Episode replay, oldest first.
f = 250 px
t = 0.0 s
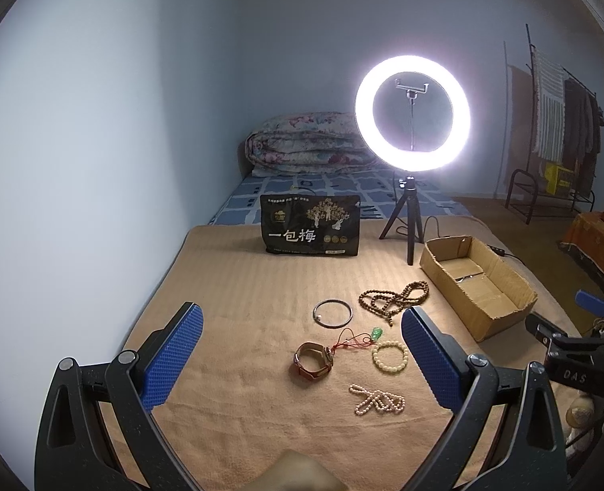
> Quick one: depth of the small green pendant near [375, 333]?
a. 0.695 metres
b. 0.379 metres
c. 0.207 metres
b
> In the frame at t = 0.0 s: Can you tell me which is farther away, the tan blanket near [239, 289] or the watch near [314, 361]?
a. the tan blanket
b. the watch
a
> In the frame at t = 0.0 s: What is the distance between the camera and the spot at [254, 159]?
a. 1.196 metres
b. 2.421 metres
a
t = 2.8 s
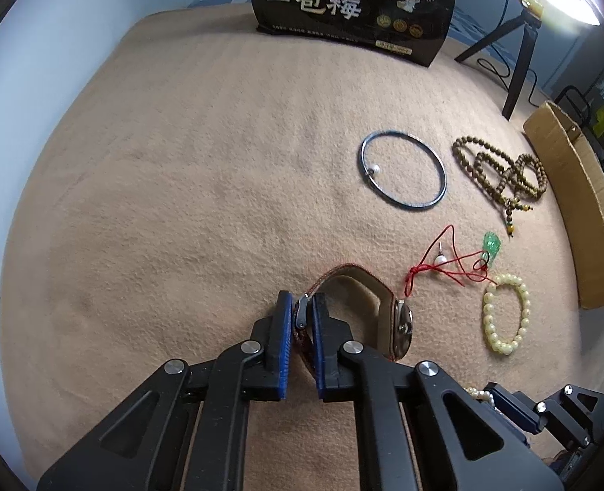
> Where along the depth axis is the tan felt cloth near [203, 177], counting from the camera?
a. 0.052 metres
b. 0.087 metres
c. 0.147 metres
c
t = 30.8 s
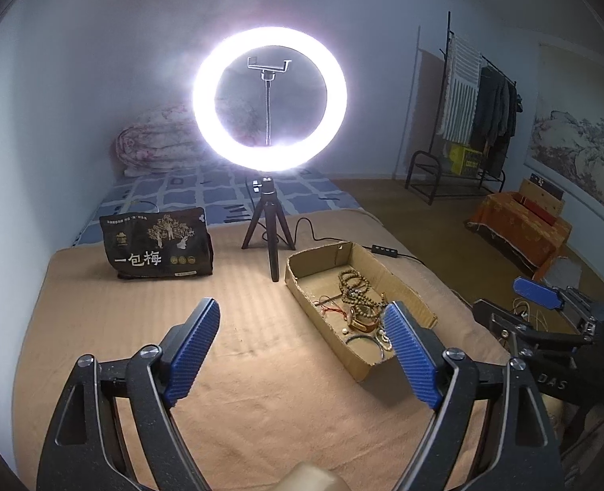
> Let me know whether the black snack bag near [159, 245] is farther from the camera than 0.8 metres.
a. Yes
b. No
b
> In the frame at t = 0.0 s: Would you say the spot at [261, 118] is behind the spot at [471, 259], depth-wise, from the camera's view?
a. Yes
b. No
a
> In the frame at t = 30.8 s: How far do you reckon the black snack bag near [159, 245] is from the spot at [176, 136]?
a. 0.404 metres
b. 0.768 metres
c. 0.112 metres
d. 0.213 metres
b
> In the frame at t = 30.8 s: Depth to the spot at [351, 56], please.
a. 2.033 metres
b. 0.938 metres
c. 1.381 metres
c
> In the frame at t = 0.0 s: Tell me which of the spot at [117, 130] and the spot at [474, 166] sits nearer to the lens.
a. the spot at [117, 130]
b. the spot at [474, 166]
a
